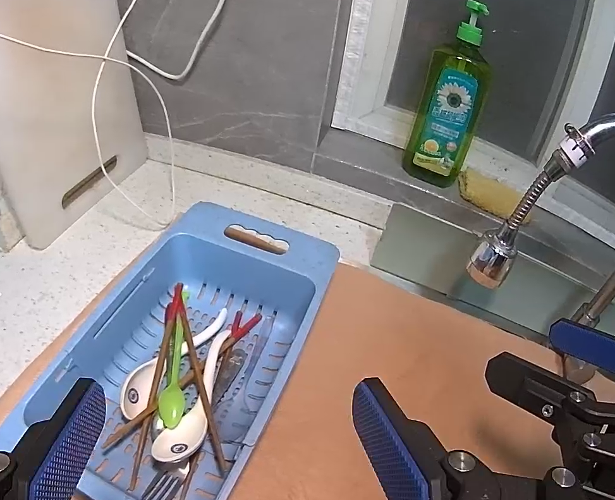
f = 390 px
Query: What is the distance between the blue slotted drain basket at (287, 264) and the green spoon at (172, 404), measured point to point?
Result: ~17.9 cm
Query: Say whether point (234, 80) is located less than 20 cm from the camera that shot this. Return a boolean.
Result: False
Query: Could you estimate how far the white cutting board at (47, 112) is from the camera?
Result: The depth is 39.7 cm.
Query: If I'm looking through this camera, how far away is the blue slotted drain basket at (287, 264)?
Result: Close to 39.7 cm.
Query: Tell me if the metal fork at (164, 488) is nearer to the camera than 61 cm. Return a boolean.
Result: True
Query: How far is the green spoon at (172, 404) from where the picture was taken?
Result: 30.2 cm from the camera.
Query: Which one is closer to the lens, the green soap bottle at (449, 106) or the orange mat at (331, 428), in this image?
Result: The orange mat is closer to the camera.
